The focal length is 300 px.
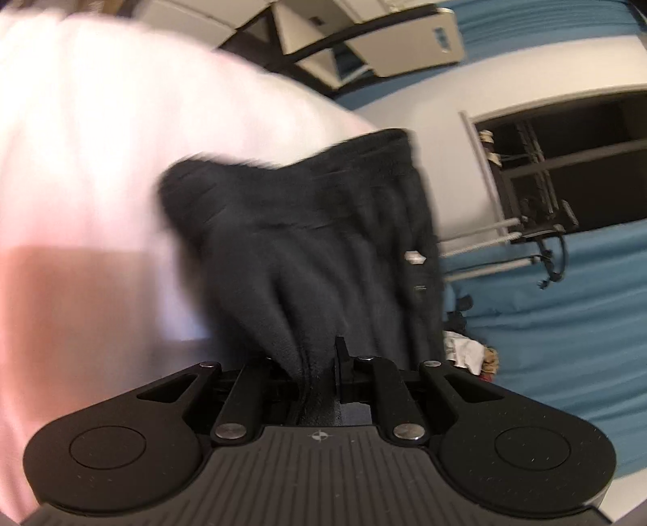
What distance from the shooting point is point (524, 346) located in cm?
129.2

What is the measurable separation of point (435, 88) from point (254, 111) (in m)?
1.565

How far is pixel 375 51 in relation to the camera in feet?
2.598

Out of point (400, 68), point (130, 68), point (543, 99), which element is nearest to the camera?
point (130, 68)

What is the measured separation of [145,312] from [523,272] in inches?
60.84

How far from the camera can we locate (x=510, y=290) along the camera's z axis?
51.08 inches

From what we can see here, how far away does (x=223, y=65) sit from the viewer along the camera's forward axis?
0.233 metres

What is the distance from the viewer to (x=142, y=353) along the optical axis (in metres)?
0.140

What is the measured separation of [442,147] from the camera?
142.5 cm

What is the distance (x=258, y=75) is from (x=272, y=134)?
0.275 feet

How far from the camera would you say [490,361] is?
1.299 meters

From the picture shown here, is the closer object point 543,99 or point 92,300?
point 92,300

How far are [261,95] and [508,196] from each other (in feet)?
5.061

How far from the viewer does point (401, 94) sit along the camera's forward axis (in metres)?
1.470

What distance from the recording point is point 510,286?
4.232 feet

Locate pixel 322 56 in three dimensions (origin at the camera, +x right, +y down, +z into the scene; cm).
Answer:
(1.2, -86.9, 100.2)

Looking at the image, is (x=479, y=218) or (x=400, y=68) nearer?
(x=400, y=68)

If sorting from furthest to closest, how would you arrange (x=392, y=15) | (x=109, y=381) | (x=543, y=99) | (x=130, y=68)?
1. (x=543, y=99)
2. (x=392, y=15)
3. (x=130, y=68)
4. (x=109, y=381)

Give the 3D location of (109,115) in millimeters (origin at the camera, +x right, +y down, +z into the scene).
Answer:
(-129, -96, 136)

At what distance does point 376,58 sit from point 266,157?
2.893 ft

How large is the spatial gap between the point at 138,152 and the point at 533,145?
5.944ft

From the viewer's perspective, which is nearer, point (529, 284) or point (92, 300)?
point (92, 300)

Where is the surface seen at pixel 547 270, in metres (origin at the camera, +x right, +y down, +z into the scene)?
(0.876, -0.003, 0.922)
